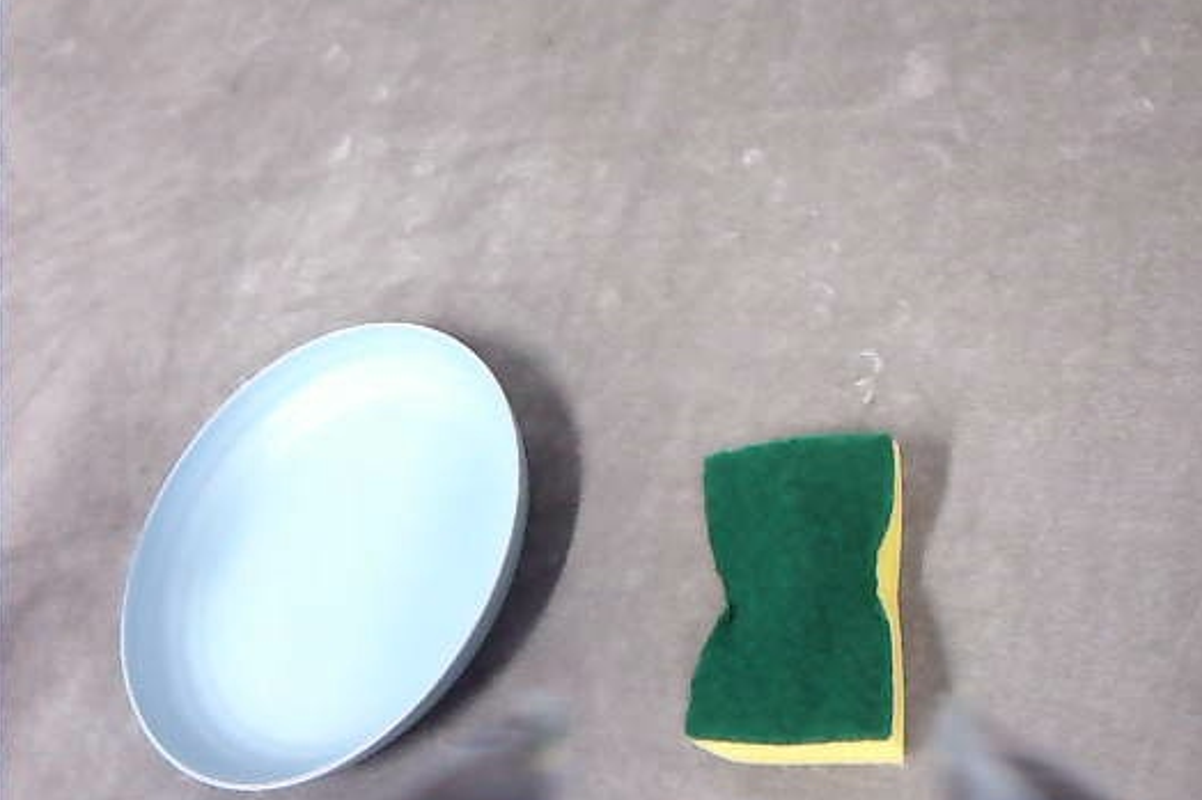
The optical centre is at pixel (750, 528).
> How is the sponge positioned relative to the camera? Give its x, y, z in centimeters, where the axes are x right, y down, z forward.
(1.6, 4.4, 30.9)
